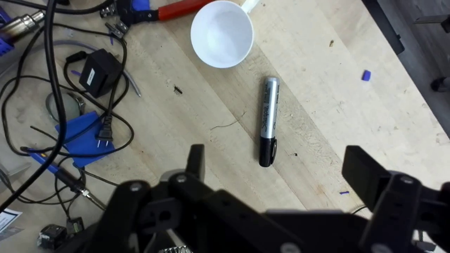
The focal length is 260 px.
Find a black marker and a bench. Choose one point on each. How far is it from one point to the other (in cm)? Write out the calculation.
Black marker: pixel (269, 117), depth ≈ 37.4 cm
Bench: pixel (330, 112), depth ≈ 37.9 cm
Difference across the image ≈ 9.1 cm
Depth difference = 37.9 − 37.4 = 0.5 cm
Distance = √(difference across the image² + depth difference²) = √(9.1² + 0.5²) = 9.1 cm
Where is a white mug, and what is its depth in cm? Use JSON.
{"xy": [222, 35], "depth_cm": 35.6}
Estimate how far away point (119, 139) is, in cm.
45.4
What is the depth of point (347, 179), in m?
0.157
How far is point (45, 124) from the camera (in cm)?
46.9
